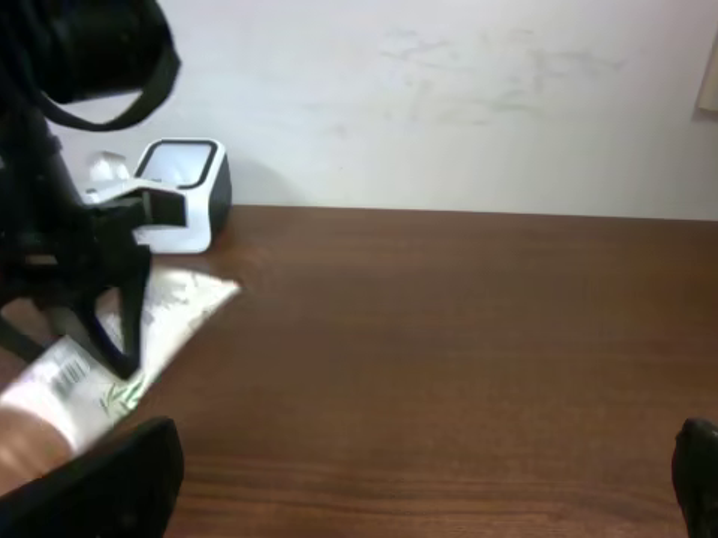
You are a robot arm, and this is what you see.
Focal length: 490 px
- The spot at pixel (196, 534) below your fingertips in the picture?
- Yes.
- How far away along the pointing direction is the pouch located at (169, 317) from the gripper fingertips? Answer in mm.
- Approximately 238 mm.
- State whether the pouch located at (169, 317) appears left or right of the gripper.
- Left.
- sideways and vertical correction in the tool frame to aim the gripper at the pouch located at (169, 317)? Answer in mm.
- 188 mm to the left, 112 mm down.
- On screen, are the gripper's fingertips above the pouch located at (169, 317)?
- No.
